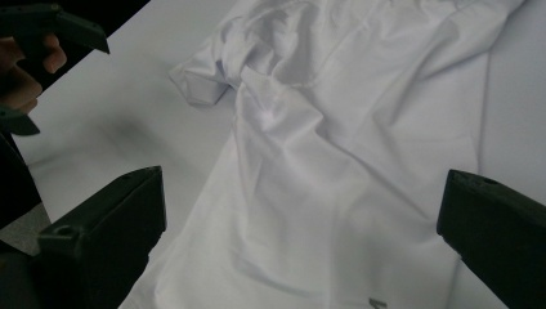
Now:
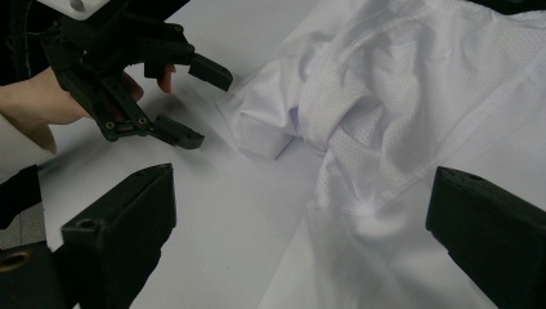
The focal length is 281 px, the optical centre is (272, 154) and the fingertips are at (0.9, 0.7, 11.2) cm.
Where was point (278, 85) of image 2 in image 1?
[210, 50]
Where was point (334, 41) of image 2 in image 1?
[244, 16]
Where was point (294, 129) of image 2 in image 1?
[222, 77]
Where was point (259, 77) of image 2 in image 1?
[198, 50]
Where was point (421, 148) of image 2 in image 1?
[302, 75]
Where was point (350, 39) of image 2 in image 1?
[254, 13]
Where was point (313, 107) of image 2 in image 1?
[230, 56]
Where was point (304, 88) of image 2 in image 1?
[224, 47]
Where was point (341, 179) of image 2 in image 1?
[252, 99]
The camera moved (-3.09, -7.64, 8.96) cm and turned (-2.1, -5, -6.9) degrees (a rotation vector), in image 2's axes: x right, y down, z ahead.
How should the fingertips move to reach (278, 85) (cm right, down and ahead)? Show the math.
Same point in image 1: (210, 50)
Lens distortion: small
Corrected for the turn = (210, 50) rotated by (2.1, 5, 6.9) degrees = (248, 34)
Shift in y = 34 − 85 = -51 px
Pixels from centre = 34 − 154 = -120 px
Depth = (focal length × move down − pixels from centre × move ahead) / shift = (281 × (-7.64) − (-120) × 8.96) / (-51) = (-2146.84 − (-1075.2)) / (-51) = -1071.64 / (-51) = 21.0 cm
Right of the camera = (x − centre x) × depth / focal length = (278 − 272) × 21.0 / 281 = 0.4 cm
Down from the camera = (y − centre y) × depth / focal length = (85 − 154) × 21.0 / 281 = -5.2 cm
From the fingertips = (right, down, depth) − fingertips = (0.4, -5.2, 21.0) − (0.9, 0.7, 11.2) = (-0.5, -5.9, 9.8) cm
Would the fingertips close on that exact spot? no
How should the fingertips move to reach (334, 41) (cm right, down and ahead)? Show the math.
Same point in image 1: (244, 16)
Lens distortion: small
Corrected for the turn = (244, 16) rotated by (2.1, 5, 6.9) degrees = (286, 2)
Shift in x = 286 − 334 = -48 px
Pixels from centre = 286 − 272 = 14 px
Depth = (focal length × move right − pixels from centre × move ahead) / shift = (281 × (-3.09) − 14 × 8.96) / (-48) = (-868.29 − 125.44) / (-48) = -993.73 / (-48) = 20.7 cm
Right of the camera = (x − centre x) × depth / focal length = (334 − 272) × 20.7 / 281 = 4.6 cm
Down from the camera = (y − centre y) × depth / focal length = (41 − 154) × 20.7 / 281 = -8.3 cm
From the fingertips = (right, down, depth) − fingertips = (4.6, -8.3, 20.7) − (0.9, 0.7, 11.2) = (3.7, -9.0, 9.5) cm
Would the fingertips close on that exact spot? no
